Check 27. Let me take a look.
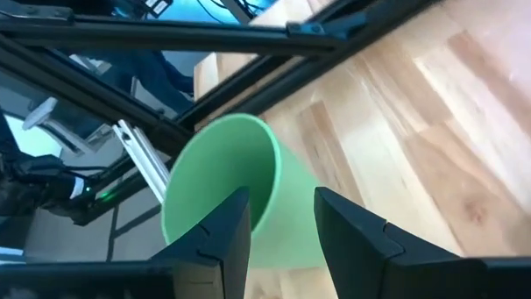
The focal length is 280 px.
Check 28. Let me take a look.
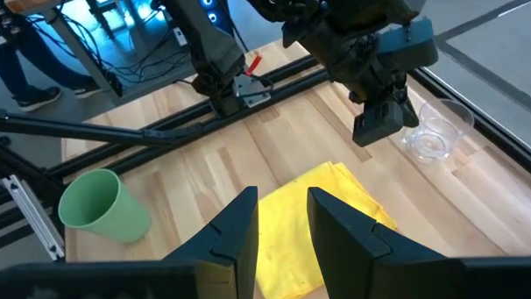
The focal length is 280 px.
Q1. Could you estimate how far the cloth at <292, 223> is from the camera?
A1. Roughly 442 millimeters from the viewpoint.

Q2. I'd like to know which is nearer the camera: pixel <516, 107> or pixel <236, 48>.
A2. Pixel <236, 48>, I think.

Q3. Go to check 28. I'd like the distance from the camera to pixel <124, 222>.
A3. It's 414 millimeters away.

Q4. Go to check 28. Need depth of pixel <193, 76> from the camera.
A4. Depth: 683 millimeters.

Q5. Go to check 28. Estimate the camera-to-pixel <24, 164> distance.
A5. Depth: 444 millimeters.

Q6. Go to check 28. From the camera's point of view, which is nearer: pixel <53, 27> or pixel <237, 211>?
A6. Pixel <237, 211> is the nearer one.

